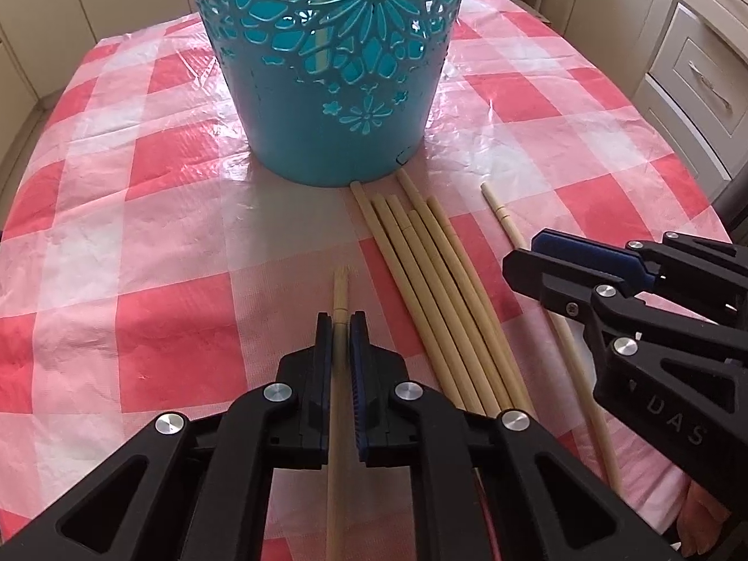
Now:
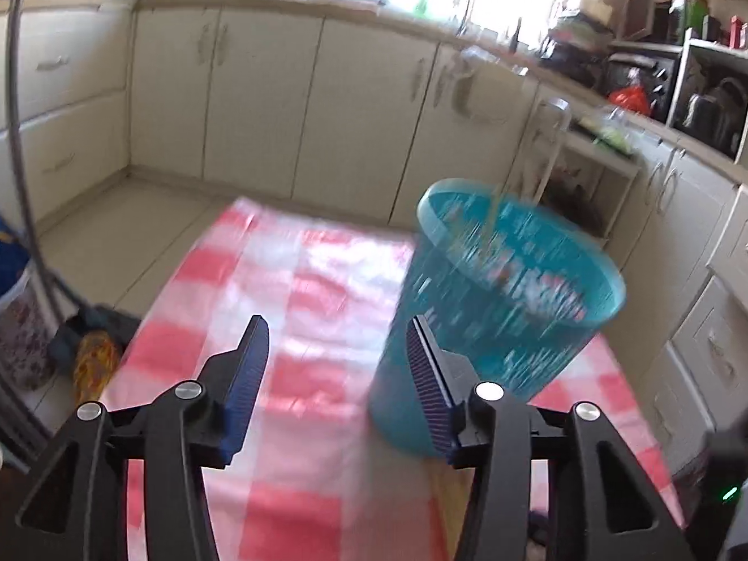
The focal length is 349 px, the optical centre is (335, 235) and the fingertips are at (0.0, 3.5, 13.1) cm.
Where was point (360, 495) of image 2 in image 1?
[252, 264]
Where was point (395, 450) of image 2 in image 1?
[297, 188]
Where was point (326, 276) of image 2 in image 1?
[193, 48]
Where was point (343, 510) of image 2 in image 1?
[234, 291]
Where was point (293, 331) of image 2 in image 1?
[153, 114]
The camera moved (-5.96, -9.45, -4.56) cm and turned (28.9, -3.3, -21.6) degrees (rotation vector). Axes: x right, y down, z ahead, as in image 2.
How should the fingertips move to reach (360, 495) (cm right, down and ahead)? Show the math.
Same point in image 1: (252, 264)
Lens distortion: large, but it mostly cancels out here
With the camera's turn undone = (252, 264) rotated by (-28.9, 3.3, 21.6) degrees = (219, 423)
Parallax in x = 219 - 360 = -141 px
Pixels from centre = 219 - 335 = -116 px
Depth = (focal length · move right - pixels from centre · move ahead) / parallax = (349 · (-5.96) - (-116) · (-4.56)) / (-141) = (-2080.04 - 528.96) / (-141) = -2609 / (-141) = 18.5 cm
Right of the camera ≈ 1.7 cm
Down from the camera ≈ 17.3 cm
Offset = (right, down, depth) - fingertips = (1.7, 17.3, 18.5) - (0.0, 3.5, 13.1) = (1.7, 13.8, 5.4) cm
Between the fingers? no
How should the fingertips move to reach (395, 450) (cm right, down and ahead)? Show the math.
Same point in image 1: (297, 188)
Lens distortion: too large to triangulate
Depth by eye ≈ 21.0 cm
Right of the camera ≈ 4.3 cm
Down from the camera ≈ 15.2 cm
Offset = (right, down, depth) - fingertips = (4.3, 15.2, 21.0) - (0.0, 3.5, 13.1) = (4.3, 11.7, 7.9) cm
Between the fingers? no
